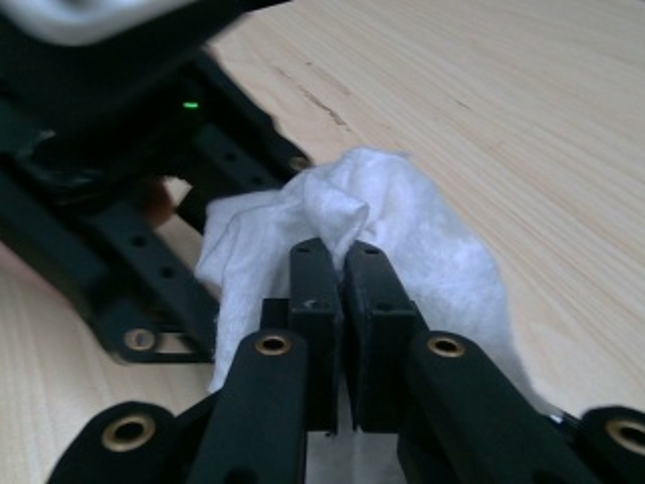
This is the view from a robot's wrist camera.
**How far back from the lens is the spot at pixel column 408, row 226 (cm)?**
Roughly 11.5 cm.

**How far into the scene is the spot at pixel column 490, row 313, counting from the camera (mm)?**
Roughly 103 mm.

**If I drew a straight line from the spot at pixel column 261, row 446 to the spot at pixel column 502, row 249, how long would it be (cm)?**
Roughly 19.7 cm.

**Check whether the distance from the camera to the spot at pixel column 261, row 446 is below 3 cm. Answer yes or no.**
No.

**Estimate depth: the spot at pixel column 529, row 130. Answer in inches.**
Roughly 11.2 in.

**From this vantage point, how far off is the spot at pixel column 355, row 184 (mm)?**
Roughly 121 mm.

